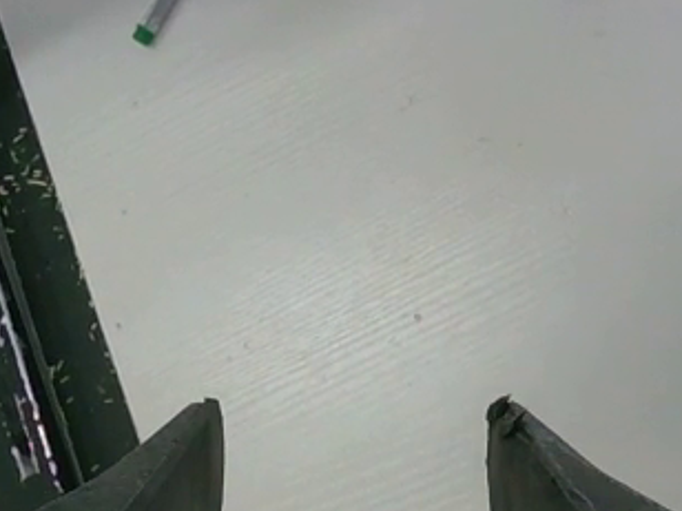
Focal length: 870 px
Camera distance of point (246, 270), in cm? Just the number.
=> 42.5
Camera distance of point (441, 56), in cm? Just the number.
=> 42.0
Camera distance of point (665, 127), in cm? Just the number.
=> 38.0
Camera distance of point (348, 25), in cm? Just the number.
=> 43.8
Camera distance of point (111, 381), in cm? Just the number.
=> 44.2
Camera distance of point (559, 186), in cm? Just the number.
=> 38.8
